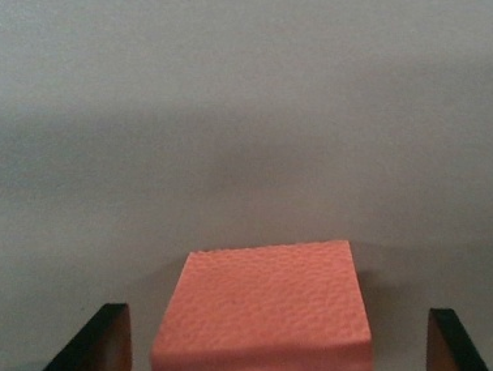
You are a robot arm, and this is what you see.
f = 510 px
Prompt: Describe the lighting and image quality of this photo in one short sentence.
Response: The lighting is dim with soft shadows, and the image looks slightly grainy.

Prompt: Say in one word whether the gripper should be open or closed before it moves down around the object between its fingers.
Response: Open

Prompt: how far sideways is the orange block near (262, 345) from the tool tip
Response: Left by 0.2 centimetres.

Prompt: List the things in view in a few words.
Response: A reddish block, two dark gripper fingertips, a plain grey surface.

